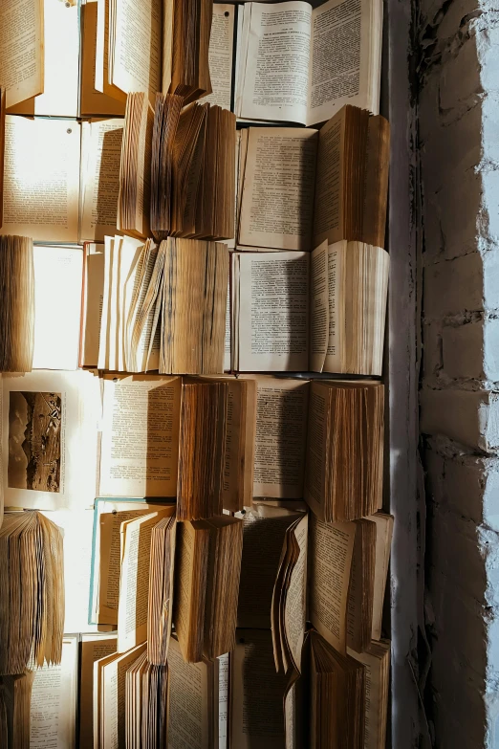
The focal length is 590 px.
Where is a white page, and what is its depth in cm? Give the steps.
Location: (57, 306)
Edge pixels: (55, 368), (58, 247)
Apparent span = √((58 − 55)² + (368 − 247)²) = 121 px
True span ≈ 19.2 cm
Depth = focal length × true span ÷ apparent span = 590 × 19.2 ÷ 121 = 93.6 cm
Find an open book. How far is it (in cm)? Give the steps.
Location: (310, 310)
Edge pixels: (231, 319), (384, 300)
Apparent span = √((384 − 231)² + (319 − 300)²) = 154 px
True span ≈ 25.0 cm
Depth = focal length × true span ÷ apparent span = 590 × 25.0 ÷ 154 = 95.8 cm
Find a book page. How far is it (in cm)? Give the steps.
Location: (297, 596)
Edge pixels: (295, 667), (307, 514)
Apparent span = √((307 − 295)² + (667 − 514)²) = 153 px
True span ≈ 23.4 cm
Depth = focal length × true span ÷ apparent span = 590 × 23.4 ÷ 153 = 90.2 cm
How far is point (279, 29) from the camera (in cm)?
96.2
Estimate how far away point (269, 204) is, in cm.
97.1
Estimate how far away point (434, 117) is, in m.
0.947
